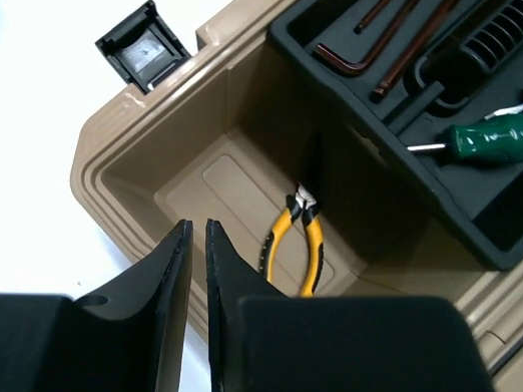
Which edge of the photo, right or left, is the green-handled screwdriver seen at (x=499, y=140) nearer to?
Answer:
right
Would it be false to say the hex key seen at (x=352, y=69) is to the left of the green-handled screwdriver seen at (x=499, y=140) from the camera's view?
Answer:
no
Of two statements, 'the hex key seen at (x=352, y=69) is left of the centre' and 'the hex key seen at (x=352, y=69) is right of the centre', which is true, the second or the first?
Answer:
the second
